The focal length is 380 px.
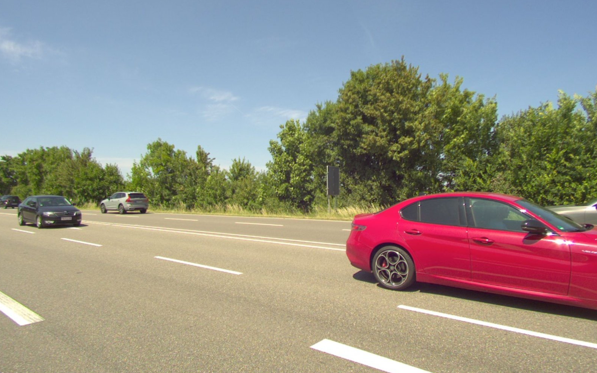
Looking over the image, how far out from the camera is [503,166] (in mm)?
19139

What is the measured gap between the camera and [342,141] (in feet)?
76.3

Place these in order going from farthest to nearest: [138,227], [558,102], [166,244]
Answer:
[558,102], [138,227], [166,244]

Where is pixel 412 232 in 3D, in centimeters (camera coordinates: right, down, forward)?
(165, 64, 551)

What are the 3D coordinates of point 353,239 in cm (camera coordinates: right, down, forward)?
(87, 83, 604)

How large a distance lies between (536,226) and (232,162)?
30.9m

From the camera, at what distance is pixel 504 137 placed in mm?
20024

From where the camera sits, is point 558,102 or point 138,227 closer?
point 138,227

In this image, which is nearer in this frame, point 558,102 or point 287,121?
point 558,102

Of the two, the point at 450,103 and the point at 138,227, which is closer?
the point at 138,227

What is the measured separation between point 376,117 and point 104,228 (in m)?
15.1

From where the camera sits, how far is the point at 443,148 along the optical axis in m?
21.3

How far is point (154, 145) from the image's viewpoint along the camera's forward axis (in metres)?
37.2

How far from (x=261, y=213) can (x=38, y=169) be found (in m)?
47.7

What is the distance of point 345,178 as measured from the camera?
2420 centimetres

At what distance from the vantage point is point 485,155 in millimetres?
19386

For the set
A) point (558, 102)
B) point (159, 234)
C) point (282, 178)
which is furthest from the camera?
point (282, 178)

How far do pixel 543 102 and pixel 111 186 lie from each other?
45041mm

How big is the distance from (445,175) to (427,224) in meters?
16.7

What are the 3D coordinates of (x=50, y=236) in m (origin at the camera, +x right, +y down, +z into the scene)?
(-8.99, 1.78, 13.32)

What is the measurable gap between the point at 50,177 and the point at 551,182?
189 ft

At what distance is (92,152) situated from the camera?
50816 millimetres

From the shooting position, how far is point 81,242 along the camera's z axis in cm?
1139
